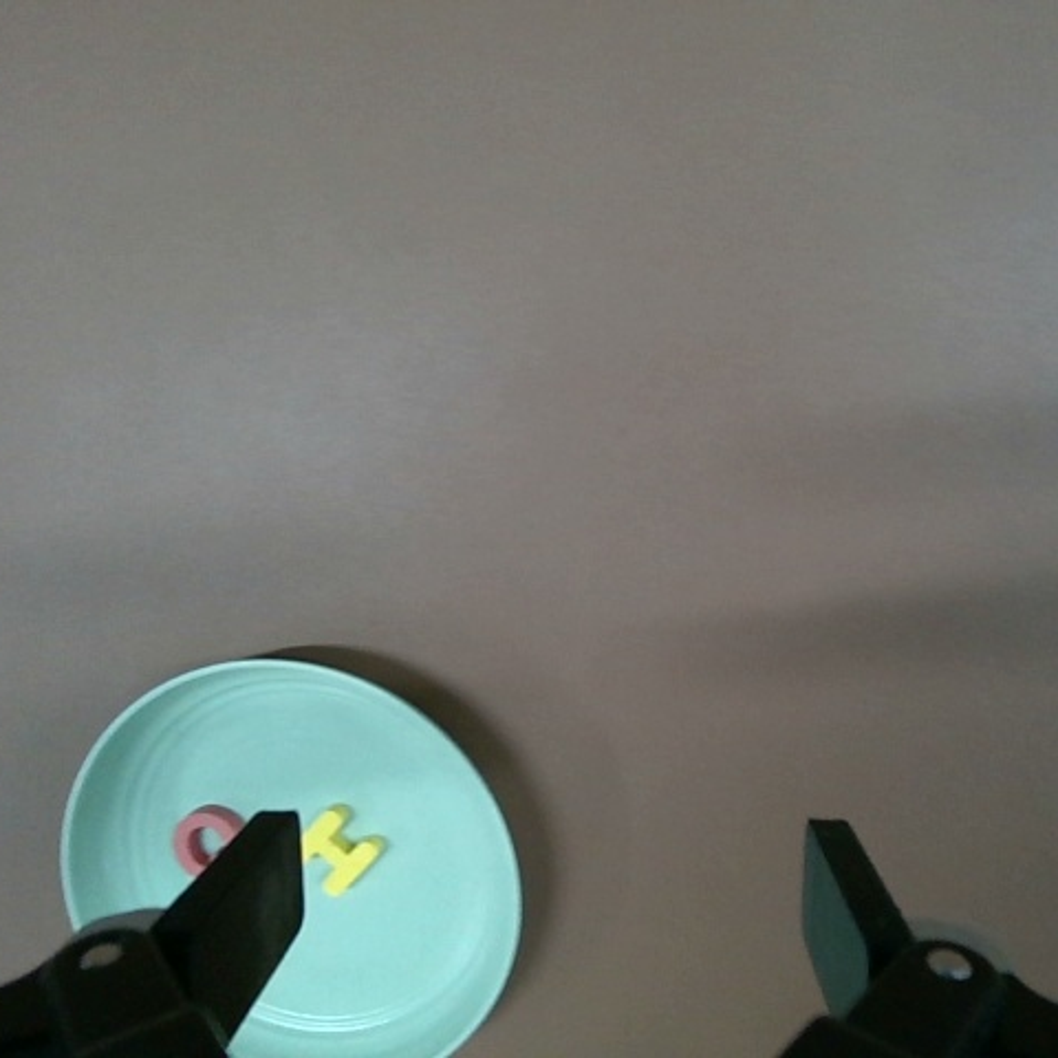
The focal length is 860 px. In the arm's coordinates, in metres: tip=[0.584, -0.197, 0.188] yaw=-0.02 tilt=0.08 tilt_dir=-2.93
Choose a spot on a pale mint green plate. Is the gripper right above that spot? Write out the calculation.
Pale mint green plate: at (397, 964)
Spot straight below the gripper: (620, 637)
Error right in the image ≈ -0.103 m
Error up in the image ≈ -0.149 m
Image right, in the arm's axes = (cos(yaw), sin(yaw)) = (cos(-0.02), sin(-0.02)) = (1.000, -0.020)
Image up, in the arm's axes = (-sin(yaw), cos(yaw)) = (0.020, 1.000)
Move = error right · image right + error up · image up = -0.103 · (1.000, -0.020) + (-0.149) · (0.020, 1.000) = (-0.106, -0.147) m
Target = tip + move = (0.584, -0.197) + (-0.106, -0.147) = (0.478, -0.344) m
Distance to move = √((-0.106)² + (-0.147)²) = 0.181 m
Lined up (within 0.02 m)? 0.181 ≥ 0.02, so no
